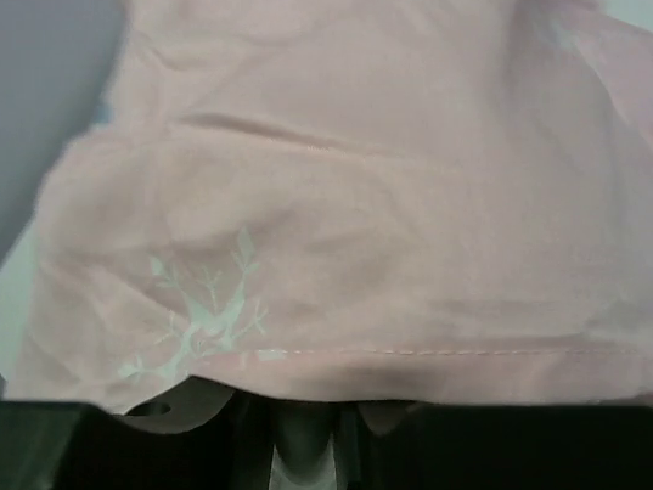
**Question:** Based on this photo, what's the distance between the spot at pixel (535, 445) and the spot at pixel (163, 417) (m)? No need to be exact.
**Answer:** 0.05 meters

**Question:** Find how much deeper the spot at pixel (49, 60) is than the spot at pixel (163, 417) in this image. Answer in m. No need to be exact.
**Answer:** 0.57 meters

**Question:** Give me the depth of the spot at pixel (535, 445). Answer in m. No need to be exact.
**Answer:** 0.03 meters

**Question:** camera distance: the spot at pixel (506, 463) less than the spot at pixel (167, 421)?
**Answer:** yes

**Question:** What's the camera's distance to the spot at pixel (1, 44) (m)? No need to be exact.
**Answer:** 0.59 meters

